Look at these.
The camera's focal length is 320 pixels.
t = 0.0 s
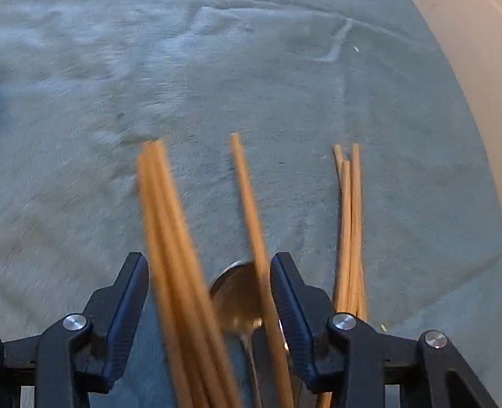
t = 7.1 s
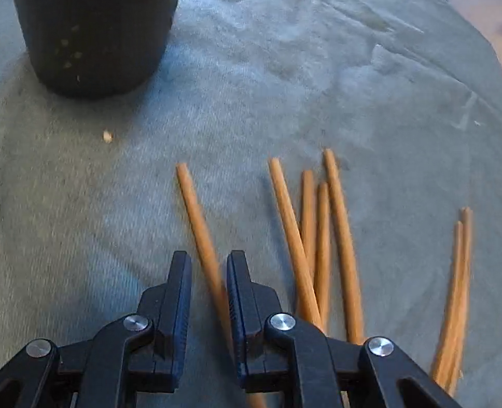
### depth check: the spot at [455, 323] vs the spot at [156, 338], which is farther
The spot at [455, 323]

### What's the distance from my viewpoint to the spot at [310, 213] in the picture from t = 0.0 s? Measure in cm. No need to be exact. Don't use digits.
Twenty centimetres

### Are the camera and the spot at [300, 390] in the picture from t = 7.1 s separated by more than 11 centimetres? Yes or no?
No

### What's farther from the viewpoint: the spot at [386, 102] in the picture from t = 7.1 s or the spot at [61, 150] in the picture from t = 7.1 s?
The spot at [386, 102] in the picture from t = 7.1 s

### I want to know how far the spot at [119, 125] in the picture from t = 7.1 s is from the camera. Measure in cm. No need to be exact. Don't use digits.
Thirteen centimetres

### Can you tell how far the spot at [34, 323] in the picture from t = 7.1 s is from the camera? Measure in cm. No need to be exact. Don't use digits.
Ten centimetres

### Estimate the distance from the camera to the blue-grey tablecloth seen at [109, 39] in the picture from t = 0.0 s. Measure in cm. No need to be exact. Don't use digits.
Eighteen centimetres

